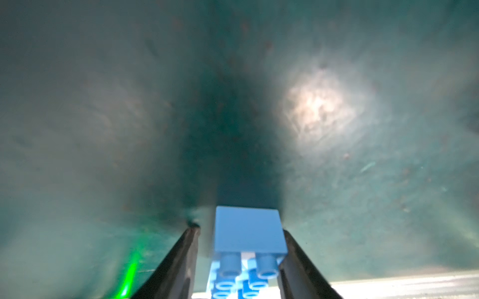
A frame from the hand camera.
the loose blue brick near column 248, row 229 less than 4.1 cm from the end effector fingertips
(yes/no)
yes
